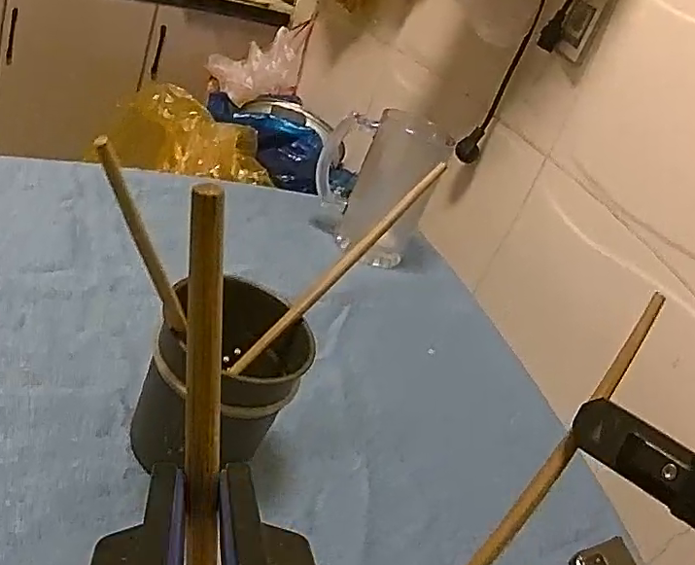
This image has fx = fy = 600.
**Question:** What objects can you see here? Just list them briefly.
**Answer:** Wooden sticks, dark cup, clear mug, plastic bags, black cable, grippers

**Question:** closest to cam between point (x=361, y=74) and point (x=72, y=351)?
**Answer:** Point (x=72, y=351).

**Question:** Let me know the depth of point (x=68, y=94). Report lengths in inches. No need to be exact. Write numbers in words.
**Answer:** Fifty-one inches.

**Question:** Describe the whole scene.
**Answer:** A table with a light blue covering holds a dark cup with thin wooden sticks in it, and a clear mug with a handle stands farther back. A gripper in front holds an upright wooden stick, while another dark gripper on the right holds a second stick. Behind the table are plastic bags, pale cabinets and a tiled wall with a black cable plugged into it.

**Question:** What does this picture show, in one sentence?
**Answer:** Two grippers hold wooden sticks over a blue-covered table where a dark cup already has sticks standing in it.

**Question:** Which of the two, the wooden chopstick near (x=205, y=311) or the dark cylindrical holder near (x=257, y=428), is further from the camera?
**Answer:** The dark cylindrical holder.

